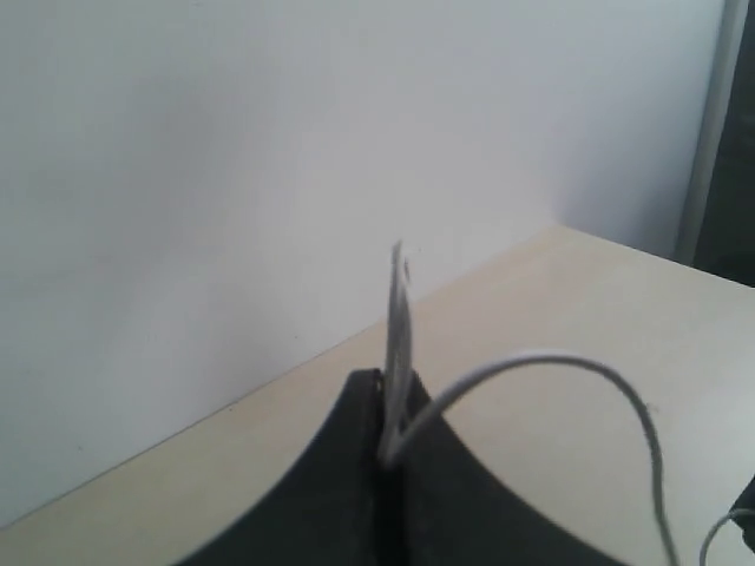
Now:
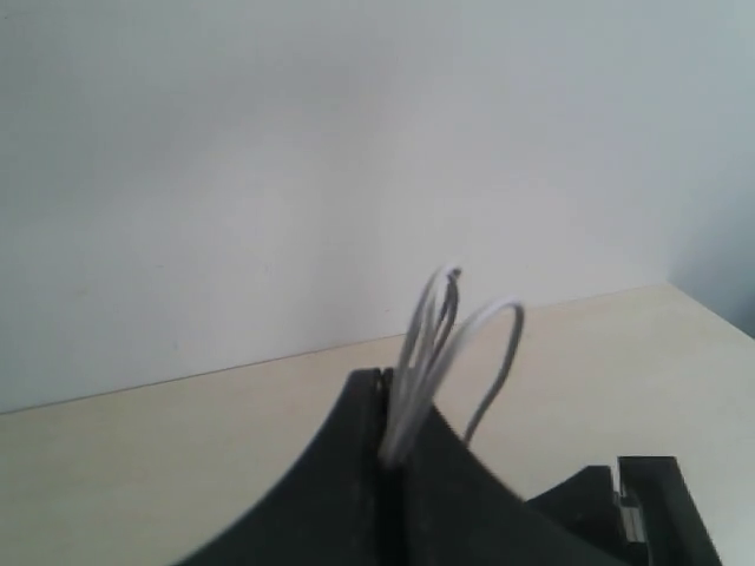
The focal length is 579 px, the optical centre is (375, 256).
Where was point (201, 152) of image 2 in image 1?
[34, 244]
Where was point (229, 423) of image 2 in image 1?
[160, 506]
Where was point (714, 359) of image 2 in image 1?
[610, 281]
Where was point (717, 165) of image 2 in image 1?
[559, 107]
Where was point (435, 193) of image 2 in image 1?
[302, 211]
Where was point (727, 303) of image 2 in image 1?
[615, 227]
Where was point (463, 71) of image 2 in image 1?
[284, 88]
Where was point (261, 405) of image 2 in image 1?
[189, 475]
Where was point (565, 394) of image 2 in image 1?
[486, 359]
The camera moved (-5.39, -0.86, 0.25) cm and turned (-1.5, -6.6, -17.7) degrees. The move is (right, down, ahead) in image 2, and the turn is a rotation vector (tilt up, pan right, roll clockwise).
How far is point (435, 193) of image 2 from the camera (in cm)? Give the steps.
Match in image 1: (302, 211)
Lens distortion: small
Corrected for the turn = (302, 211) rotated by (1.5, 6.6, 17.7) degrees = (387, 186)
Disparity in x = 387 − 435 = -48 px
Pixels from centre = 387 − 375 = 12 px
Depth = (focal length × move right − pixels from centre × move ahead) ÷ disparity = (579 × (-5.39) − 12 × 0.25) ÷ (-48) = (-3120.81 − 3) ÷ (-48) = -3123.81 ÷ (-48) = 65.1 cm
